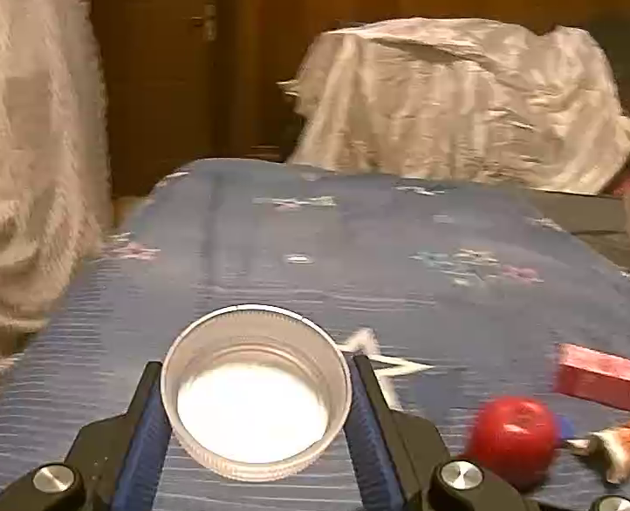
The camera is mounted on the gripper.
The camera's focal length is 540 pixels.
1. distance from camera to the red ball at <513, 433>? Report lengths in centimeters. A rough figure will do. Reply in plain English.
The depth of the red ball at <513, 433> is 37 cm.
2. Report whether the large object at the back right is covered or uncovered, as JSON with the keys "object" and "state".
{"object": "large object at the back right", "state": "covered"}
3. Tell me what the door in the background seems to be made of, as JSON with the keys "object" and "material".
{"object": "door", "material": "wood"}
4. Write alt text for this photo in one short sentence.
A robot gripper holds a clear cup above a blue patterned cloth, with a shiny red round object and a red box to the right.
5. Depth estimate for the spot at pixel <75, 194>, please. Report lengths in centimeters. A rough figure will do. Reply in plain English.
The spot at pixel <75, 194> has a depth from the camera of 152 cm.
